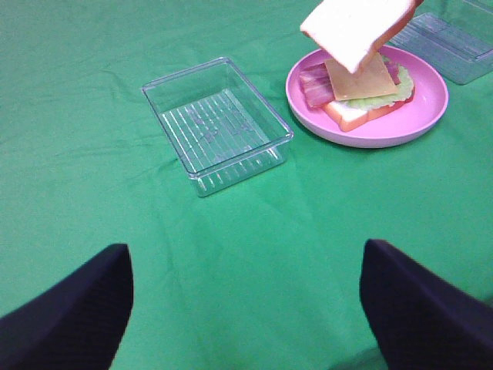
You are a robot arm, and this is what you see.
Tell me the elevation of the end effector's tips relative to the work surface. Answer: 24.6 cm
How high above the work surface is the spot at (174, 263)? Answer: 0.0 cm
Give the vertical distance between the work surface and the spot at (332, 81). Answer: 3.2 cm
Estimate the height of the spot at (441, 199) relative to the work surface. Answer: 0.0 cm
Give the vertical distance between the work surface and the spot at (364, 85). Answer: 3.2 cm
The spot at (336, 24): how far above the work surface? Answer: 13.8 cm
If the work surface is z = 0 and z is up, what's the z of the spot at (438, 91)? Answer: 2.2 cm
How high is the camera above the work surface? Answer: 35.8 cm
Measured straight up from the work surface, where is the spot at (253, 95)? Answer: 4.0 cm
